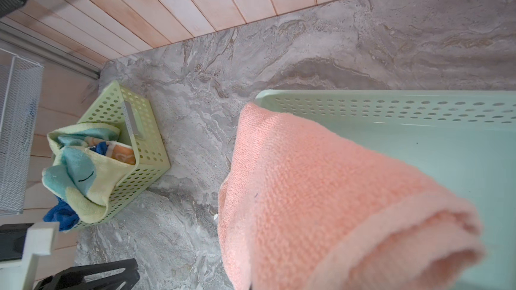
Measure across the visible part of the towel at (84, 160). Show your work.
Real size: about 18.8 cm
Edge pixels: (62, 199), (106, 124)
Size in pixels = sqrt((106 - 62)^2 + (199 - 124)^2) = 87 px
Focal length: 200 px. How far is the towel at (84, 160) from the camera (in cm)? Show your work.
Distance from the camera = focal length * real size / size in pixels = 200 * 18.8 / 87 = 43.2 cm
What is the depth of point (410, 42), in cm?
28.8
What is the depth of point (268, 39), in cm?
38.4
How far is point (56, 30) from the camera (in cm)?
48.7
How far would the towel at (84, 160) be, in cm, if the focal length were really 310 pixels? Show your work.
Distance from the camera = focal length * real size / size in pixels = 310 * 18.8 / 87 = 67.0 cm
